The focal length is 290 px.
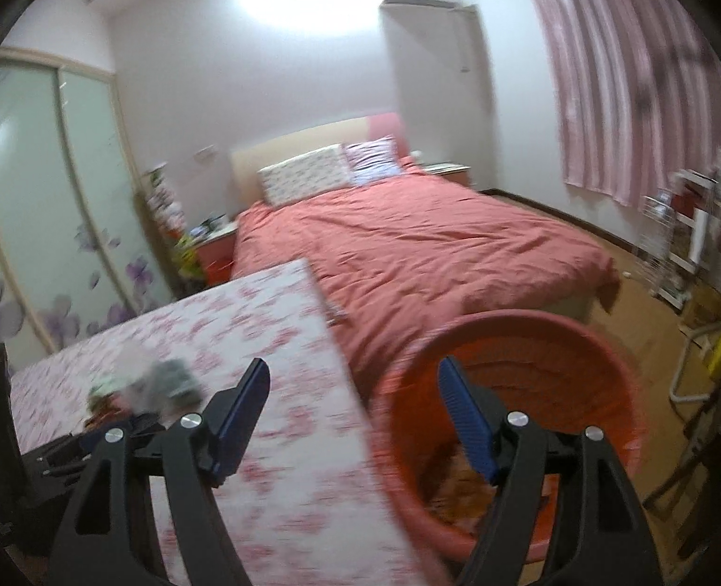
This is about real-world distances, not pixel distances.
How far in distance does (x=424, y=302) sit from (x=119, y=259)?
1931 mm

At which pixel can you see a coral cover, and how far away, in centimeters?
(427, 239), 112.8 centimeters

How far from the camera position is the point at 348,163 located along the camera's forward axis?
2.14m

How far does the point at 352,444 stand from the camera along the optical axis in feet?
0.69

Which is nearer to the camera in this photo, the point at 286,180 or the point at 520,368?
the point at 520,368

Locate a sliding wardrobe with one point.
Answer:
(51, 197)

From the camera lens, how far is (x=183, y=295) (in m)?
2.26

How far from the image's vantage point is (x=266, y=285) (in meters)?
0.48

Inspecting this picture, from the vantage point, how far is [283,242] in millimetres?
1401

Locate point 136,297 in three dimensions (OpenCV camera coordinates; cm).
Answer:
(-155.5, 3.6, 157.0)

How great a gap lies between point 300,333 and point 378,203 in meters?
1.46

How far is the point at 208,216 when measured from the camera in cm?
218.2

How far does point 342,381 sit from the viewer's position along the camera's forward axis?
0.27 metres

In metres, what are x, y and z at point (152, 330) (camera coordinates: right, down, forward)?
(-0.380, 0.069, 0.427)

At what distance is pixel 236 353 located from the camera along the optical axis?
0.34 m

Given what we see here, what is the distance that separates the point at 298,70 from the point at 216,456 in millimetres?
2636

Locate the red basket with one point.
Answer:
(545, 343)

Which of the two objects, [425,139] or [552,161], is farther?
[425,139]

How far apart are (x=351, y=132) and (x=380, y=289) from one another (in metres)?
1.85

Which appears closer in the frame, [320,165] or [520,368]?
[520,368]
